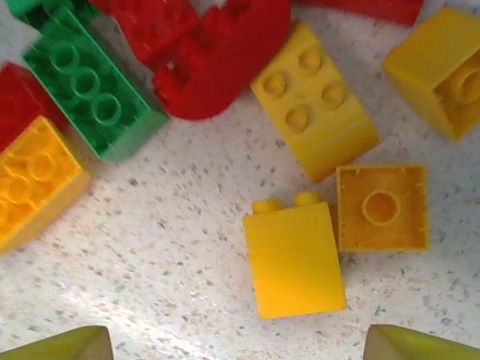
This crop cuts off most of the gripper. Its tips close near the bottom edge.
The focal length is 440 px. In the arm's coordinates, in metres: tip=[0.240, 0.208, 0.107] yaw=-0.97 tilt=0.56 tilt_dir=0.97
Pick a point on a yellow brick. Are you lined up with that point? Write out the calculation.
Yellow brick: at (295, 254)
Where the gripper would land: (277, 293)
Offset right in the picture: about 0.007 m
Offset up in the picture: about 0.014 m
Picture right, in the arm's axes = (cos(yaw), sin(yaw)) = (cos(-0.97), sin(-0.97)) = (0.565, -0.825)
Picture up, in the arm's axes = (-sin(yaw), cos(yaw)) = (0.825, 0.565)
Move = offset right * picture right + offset up * picture up = 0.007 * (0.565, -0.825) + 0.014 * (0.825, 0.565) = (0.016, 0.002) m
Target = tip + move = (0.240, 0.208) + (0.016, 0.002) = (0.256, 0.210) m
Length of the move = sqrt(0.016^2 + 0.002^2) = 0.016 m
Lined up (within 0.02 m)? 0.016 < 0.02, so yes
